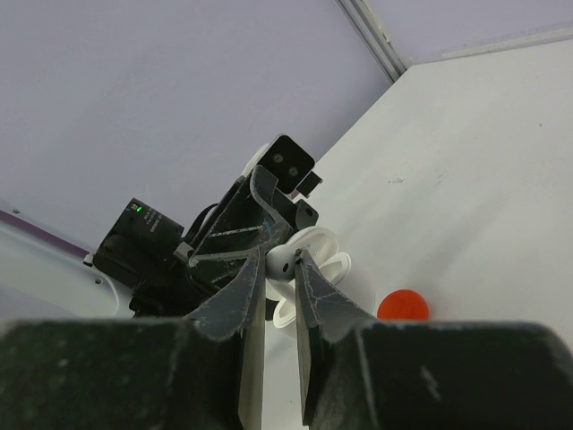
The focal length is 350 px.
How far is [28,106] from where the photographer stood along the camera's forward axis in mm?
595

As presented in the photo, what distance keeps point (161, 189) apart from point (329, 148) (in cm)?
37.3

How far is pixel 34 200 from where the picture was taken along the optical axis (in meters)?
0.64

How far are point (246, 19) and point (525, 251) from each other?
2.003 feet

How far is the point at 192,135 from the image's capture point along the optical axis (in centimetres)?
69.3

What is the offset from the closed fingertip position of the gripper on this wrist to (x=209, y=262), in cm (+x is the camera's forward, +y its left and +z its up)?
(5.6, 4.3, -1.1)

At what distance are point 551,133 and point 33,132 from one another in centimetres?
76.6

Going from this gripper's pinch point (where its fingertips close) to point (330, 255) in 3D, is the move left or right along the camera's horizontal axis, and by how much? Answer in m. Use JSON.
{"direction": "right", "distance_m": 0.022}

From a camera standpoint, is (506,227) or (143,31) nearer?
(506,227)

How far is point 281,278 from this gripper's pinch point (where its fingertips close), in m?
0.01

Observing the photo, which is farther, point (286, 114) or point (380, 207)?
point (286, 114)

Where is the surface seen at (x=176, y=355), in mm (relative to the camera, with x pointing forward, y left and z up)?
(36, 11, -14)

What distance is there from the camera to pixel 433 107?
558 mm

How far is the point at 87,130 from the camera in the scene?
63.4 centimetres

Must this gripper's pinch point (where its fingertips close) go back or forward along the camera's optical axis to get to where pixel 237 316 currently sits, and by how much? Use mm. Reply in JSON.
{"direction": "back", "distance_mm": 71}

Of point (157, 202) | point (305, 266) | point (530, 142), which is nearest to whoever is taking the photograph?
point (305, 266)

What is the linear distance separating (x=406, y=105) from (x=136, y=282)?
53.5 centimetres

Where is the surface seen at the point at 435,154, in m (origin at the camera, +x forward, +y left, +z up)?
(0.470, -0.202, 0.083)

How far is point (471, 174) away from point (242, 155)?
459mm

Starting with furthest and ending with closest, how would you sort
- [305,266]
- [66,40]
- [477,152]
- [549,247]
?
[66,40], [477,152], [549,247], [305,266]

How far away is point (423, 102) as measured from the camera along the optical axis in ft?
1.94

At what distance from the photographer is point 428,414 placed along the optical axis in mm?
30

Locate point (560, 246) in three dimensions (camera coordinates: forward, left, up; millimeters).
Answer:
(278, -220, -25)

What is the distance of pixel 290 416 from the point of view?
349 millimetres

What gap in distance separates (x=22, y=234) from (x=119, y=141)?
387mm

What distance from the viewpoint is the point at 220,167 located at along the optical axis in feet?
2.39

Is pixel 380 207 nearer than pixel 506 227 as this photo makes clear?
No
